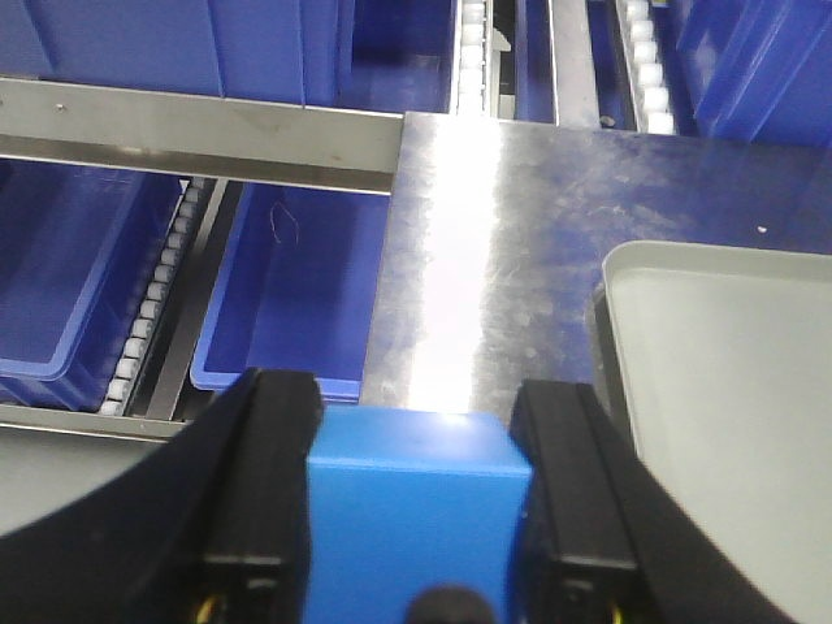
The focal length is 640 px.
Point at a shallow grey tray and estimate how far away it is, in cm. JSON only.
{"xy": [723, 328], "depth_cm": 37.4}
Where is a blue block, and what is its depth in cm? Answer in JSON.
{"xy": [417, 494], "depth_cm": 9.0}
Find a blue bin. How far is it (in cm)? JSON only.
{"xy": [82, 228], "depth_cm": 116.5}
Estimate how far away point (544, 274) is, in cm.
40.2
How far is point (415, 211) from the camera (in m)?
0.436
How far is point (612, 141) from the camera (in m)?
0.499
